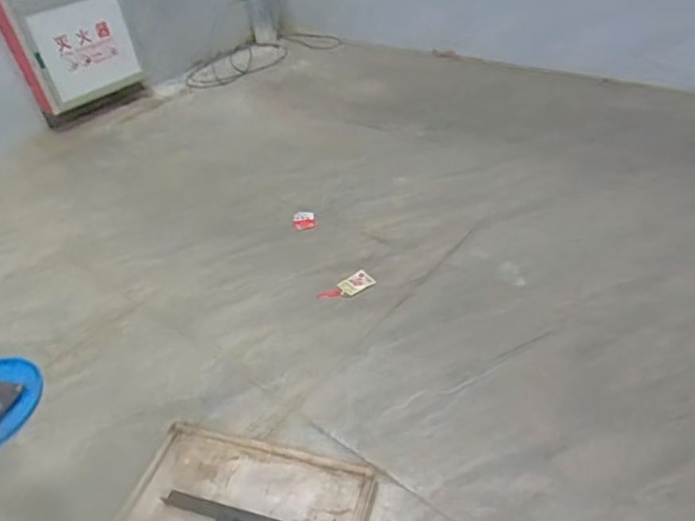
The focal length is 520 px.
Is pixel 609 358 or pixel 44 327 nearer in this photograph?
pixel 609 358

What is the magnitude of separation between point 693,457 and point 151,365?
1.571 m

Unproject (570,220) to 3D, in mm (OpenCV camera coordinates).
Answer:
(888, -153, 2090)

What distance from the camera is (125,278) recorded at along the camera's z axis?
2048 millimetres

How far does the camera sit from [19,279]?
2.100m

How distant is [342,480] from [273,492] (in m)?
0.175

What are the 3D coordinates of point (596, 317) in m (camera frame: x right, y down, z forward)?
(0.806, 0.188, 1.687)

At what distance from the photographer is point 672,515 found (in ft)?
3.907

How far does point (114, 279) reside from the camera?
6.746 ft

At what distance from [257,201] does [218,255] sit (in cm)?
42.4

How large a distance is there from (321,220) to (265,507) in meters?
1.260

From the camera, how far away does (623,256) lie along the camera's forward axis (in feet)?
6.272

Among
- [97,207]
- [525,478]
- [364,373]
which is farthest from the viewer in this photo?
[97,207]

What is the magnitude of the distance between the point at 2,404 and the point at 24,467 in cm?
32.0

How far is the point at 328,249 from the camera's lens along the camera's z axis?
2.056 metres

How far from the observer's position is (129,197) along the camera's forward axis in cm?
239.0

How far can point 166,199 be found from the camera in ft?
7.819

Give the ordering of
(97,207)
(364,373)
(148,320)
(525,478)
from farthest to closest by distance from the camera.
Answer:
(97,207) → (148,320) → (364,373) → (525,478)

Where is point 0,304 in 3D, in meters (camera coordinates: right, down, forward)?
(-1.344, 0.175, 2.005)

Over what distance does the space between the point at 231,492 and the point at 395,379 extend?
1.808 ft

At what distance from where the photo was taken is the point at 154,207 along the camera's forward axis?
7.672ft

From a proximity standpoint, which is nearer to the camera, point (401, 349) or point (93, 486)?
point (93, 486)

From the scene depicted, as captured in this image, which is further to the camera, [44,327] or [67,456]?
[44,327]
